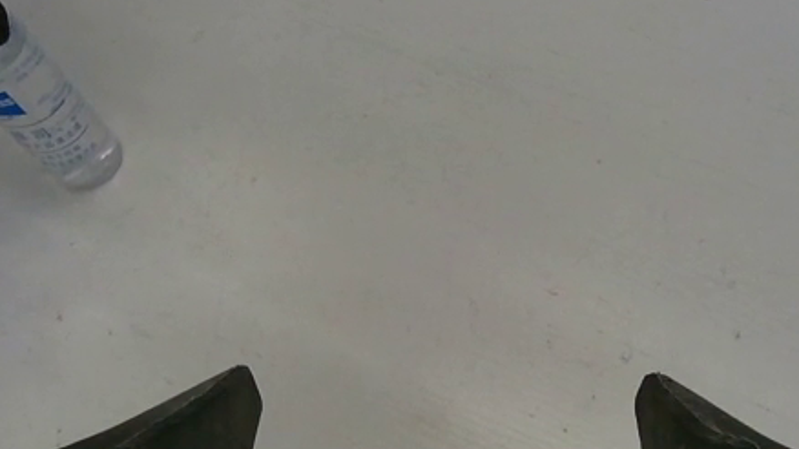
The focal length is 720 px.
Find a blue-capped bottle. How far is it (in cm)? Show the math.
Position in the image: (13, 81)
Edge pixels: (10, 133), (63, 77)
Size in pixels = √((63 − 10)² + (133 − 77)²) = 77 px
True size ≈ 3.0 cm
Depth = focal length × true size ÷ size in pixels = 720 × 3.0 ÷ 77 = 28.1 cm
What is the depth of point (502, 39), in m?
0.35
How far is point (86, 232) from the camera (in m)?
0.31
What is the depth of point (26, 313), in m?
0.30
